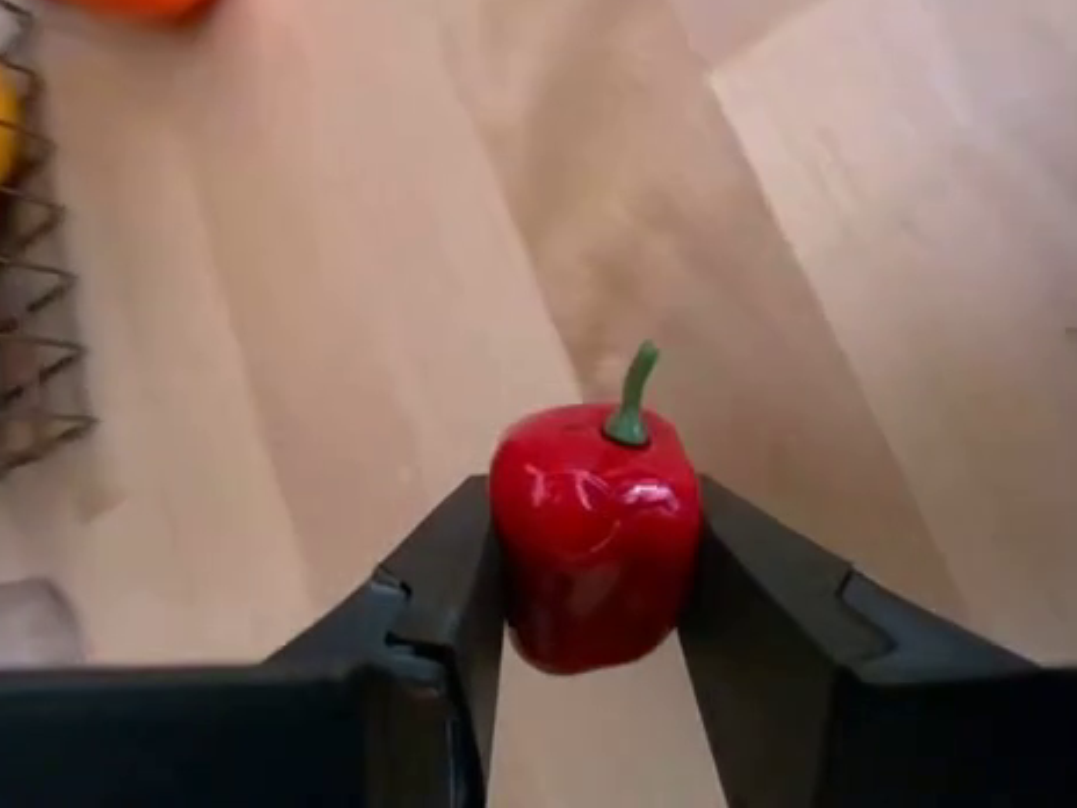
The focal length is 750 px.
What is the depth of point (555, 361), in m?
0.156
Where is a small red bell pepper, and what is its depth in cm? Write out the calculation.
Location: (600, 535)
Edges: (581, 404), (622, 663)
Size in the image = sqrt((622 - 581)^2 + (663 - 404)^2) = 262 px
True size: about 3.3 cm
Depth = focal length * true size / size in the image = 750 * 3.3 / 262 = 9.4 cm
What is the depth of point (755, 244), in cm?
13.5
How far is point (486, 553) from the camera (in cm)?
7.8
